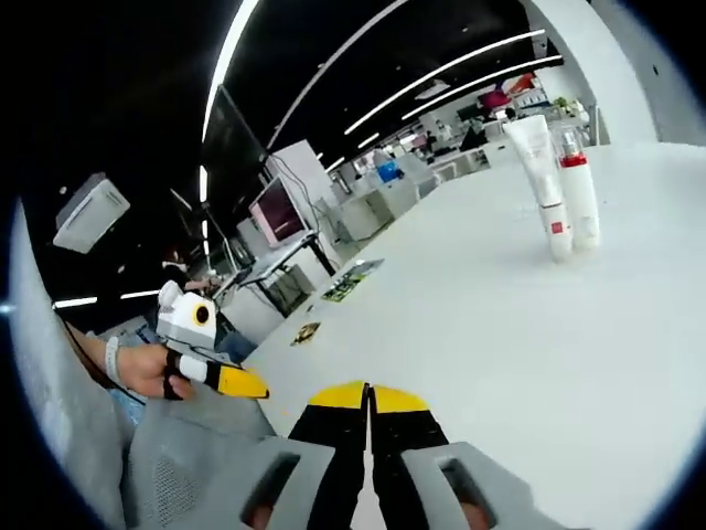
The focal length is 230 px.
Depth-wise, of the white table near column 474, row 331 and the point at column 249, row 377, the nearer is the point at column 249, row 377.
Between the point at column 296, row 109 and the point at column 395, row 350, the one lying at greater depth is the point at column 296, row 109.
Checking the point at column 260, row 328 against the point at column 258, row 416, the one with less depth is the point at column 258, row 416.
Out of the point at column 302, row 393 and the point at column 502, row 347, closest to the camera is the point at column 502, row 347.
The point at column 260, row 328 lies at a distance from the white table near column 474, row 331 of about 177.3 centimetres.
